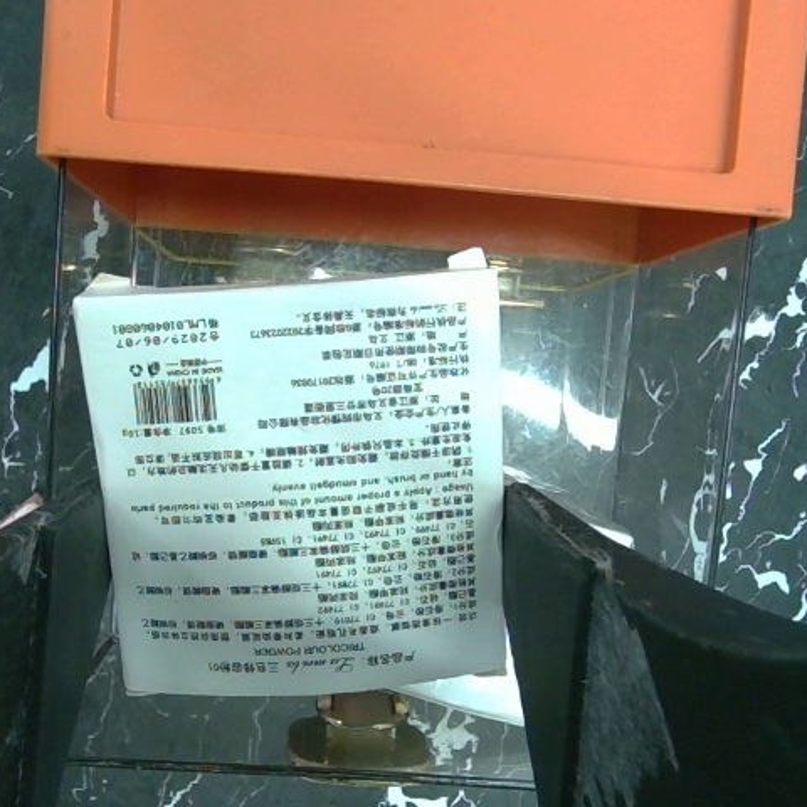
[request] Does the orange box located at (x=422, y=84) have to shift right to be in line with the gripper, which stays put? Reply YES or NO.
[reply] NO
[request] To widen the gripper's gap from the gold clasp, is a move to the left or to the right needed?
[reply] left
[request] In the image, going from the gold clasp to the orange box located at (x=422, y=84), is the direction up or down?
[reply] up
